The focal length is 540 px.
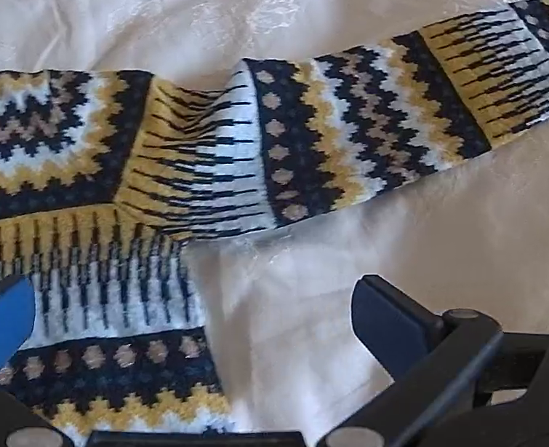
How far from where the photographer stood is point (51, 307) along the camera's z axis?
27.0cm

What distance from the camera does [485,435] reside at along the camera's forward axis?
0.06 metres

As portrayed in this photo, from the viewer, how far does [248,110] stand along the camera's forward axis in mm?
340

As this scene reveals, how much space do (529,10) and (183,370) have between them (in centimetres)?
36.3

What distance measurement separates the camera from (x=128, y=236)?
29.7cm

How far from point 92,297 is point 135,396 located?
0.192ft

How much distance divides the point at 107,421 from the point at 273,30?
29.9 cm

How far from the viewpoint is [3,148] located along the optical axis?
310 mm

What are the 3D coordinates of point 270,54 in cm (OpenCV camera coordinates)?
(-0.1, -12.3, 38.4)

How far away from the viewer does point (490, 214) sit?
0.32 meters

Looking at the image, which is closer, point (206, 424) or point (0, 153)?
point (206, 424)

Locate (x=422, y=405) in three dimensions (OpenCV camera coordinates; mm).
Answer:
(21, 25, 69)

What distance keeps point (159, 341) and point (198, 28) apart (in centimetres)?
23.5

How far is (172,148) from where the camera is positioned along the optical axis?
32.7 cm

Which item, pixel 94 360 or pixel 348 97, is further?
pixel 348 97

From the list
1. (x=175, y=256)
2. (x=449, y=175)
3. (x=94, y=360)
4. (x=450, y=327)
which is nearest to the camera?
(x=450, y=327)

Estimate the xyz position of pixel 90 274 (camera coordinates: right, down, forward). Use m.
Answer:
(-0.099, 0.029, 0.283)

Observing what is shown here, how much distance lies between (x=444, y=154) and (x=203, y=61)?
0.18 meters

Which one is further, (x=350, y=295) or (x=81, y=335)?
(x=350, y=295)

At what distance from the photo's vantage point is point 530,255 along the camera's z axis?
0.30 meters

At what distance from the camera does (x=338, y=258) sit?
0.33 m

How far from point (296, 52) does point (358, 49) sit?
0.05 metres

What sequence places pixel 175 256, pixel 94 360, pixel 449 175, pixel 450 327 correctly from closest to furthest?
pixel 450 327 → pixel 94 360 → pixel 175 256 → pixel 449 175
